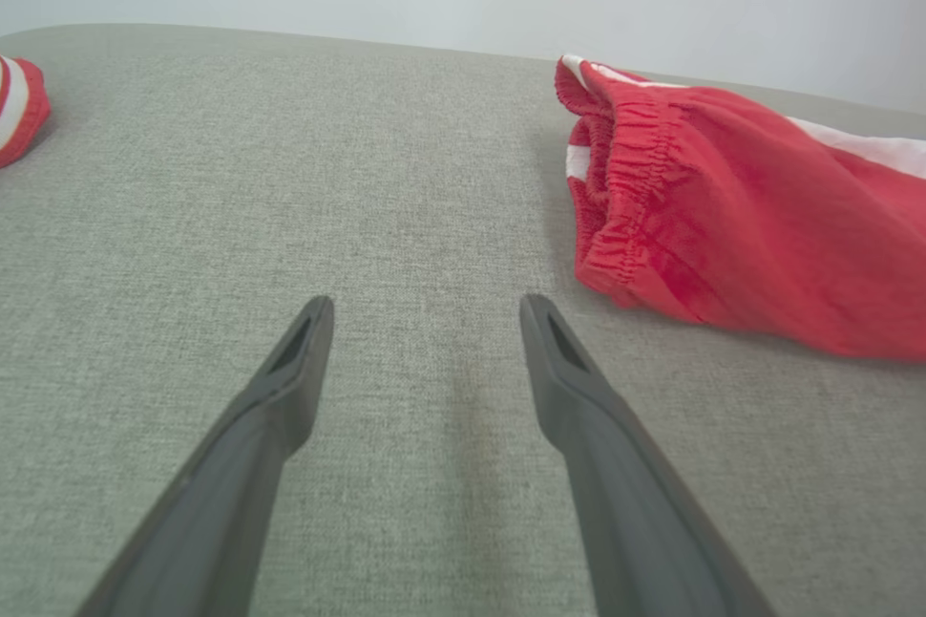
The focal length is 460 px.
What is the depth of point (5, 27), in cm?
51.7
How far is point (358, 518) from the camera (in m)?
0.13
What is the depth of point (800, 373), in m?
0.17
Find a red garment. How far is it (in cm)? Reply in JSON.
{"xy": [758, 232], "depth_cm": 15.4}
